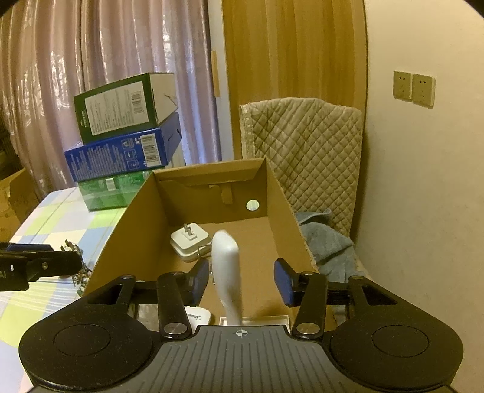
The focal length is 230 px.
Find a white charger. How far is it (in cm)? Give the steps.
Position in the image: (190, 242)
Edges: (176, 252), (205, 231)
Span in the image = √((205 - 176)² + (252 - 231)²) = 36 px
True span ≈ 6.4 cm
Distance = focal length × true span / span in the image = 230 × 6.4 / 36 = 40.9 cm
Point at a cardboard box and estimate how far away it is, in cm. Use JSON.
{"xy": [133, 104], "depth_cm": 40.6}
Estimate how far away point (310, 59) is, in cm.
57.8
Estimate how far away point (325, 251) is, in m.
0.637
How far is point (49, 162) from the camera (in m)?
1.304
